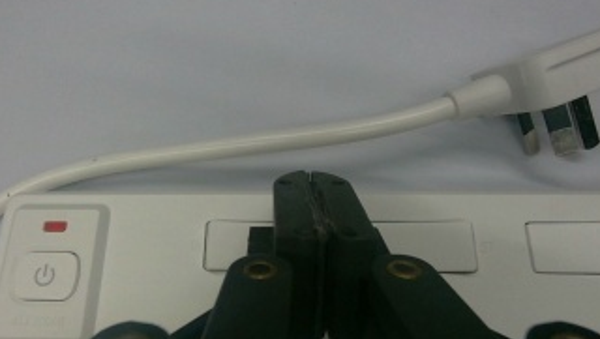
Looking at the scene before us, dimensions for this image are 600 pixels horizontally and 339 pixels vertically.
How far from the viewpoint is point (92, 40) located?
167 mm

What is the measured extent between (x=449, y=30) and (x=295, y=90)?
0.07 metres

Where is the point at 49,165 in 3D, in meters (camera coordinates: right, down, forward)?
(-0.094, -0.001, 0.147)

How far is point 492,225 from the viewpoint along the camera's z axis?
114 millimetres

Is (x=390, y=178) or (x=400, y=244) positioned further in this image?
(x=390, y=178)

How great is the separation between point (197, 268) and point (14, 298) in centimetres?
5.1

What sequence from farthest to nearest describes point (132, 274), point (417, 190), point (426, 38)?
1. point (426, 38)
2. point (417, 190)
3. point (132, 274)

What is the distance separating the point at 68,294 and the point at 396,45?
144 mm

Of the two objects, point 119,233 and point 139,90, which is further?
point 139,90

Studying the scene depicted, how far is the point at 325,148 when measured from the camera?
14.9 centimetres

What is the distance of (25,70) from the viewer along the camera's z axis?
161mm

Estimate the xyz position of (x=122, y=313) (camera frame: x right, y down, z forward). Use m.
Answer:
(-0.047, 0.039, 0.105)

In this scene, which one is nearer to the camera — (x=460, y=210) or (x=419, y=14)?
(x=460, y=210)

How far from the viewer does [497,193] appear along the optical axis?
11.8cm

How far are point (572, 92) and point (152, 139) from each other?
0.449 feet

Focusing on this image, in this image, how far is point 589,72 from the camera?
0.12 metres

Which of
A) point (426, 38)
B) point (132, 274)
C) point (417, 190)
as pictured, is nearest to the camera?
point (132, 274)

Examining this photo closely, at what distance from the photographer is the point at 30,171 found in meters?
0.15

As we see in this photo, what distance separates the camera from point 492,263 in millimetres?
111

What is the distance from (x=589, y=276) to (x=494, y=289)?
0.03m

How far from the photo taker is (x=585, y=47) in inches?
4.75

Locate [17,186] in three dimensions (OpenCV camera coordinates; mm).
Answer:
(-100, 6, 137)

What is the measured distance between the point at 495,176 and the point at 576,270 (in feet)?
0.14
